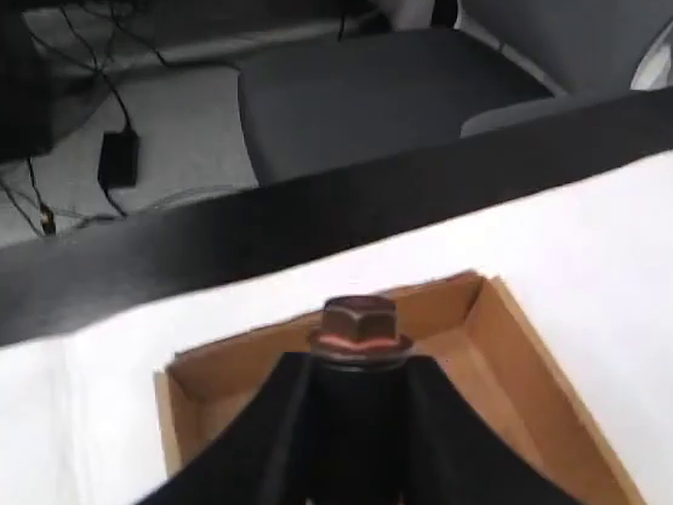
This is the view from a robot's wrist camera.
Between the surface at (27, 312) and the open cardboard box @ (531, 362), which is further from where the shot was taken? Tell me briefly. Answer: My answer is the surface at (27, 312).
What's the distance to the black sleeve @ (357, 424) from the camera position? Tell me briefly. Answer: About 104 mm.
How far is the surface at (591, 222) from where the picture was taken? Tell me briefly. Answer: The camera is 354 mm from the surface at (591, 222).
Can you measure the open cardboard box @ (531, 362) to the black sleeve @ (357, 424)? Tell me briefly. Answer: Roughly 170 mm in a straight line.
